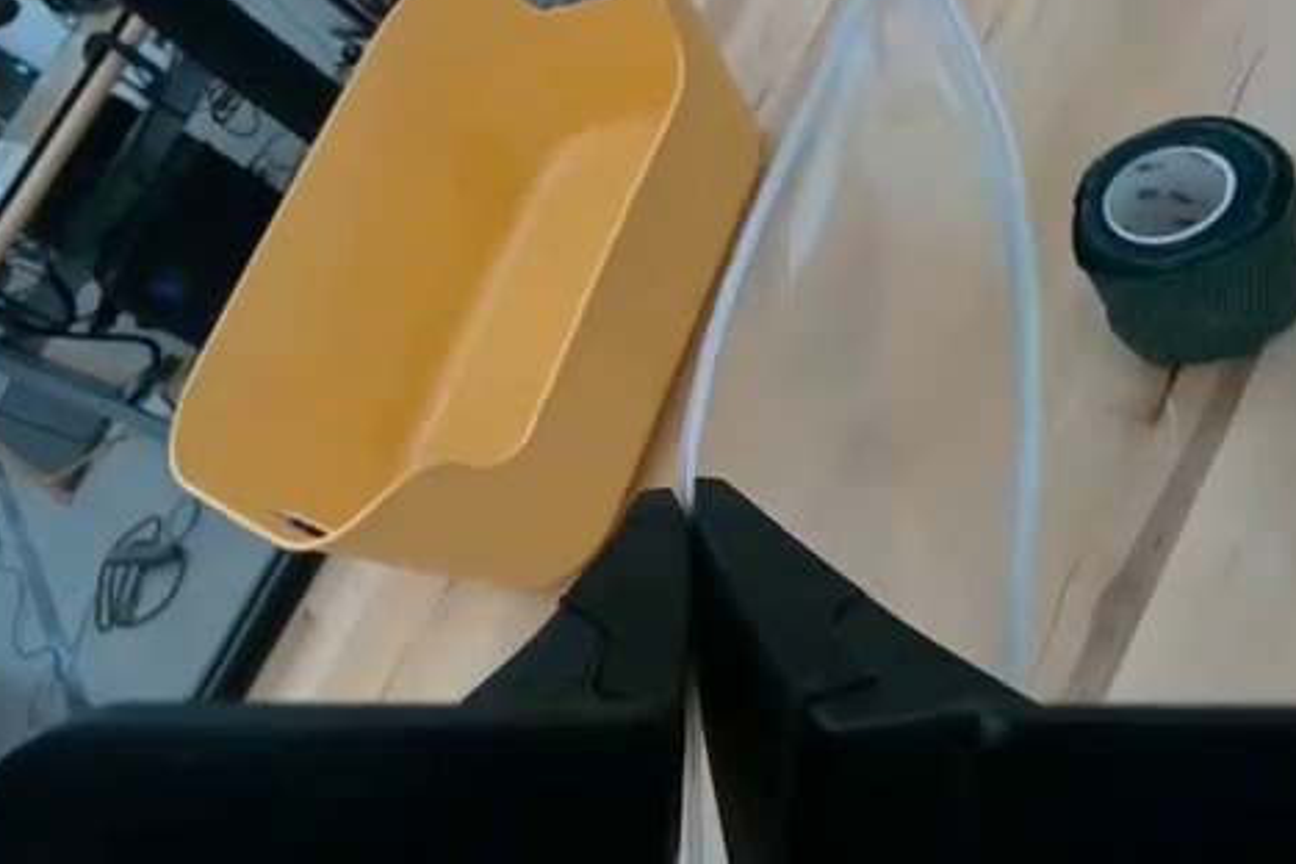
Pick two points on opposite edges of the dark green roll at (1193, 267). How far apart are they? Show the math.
Actual size ≈ 6.6 cm
Edges: (1171, 123), (1208, 361)
Apparent size = √((1208 − 1171)² + (361 − 123)²) = 241 px
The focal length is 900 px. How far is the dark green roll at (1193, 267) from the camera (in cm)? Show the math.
Depth = focal length × actual size ÷ apparent size = 900 × 6.6 ÷ 241 = 24.6 cm
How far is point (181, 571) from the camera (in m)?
2.333
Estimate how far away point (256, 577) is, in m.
0.485
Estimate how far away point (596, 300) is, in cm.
32.1
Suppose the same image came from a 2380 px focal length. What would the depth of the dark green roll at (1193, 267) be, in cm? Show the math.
Depth = focal length × actual size ÷ apparent size = 2380 × 6.6 ÷ 241 = 65.2 cm
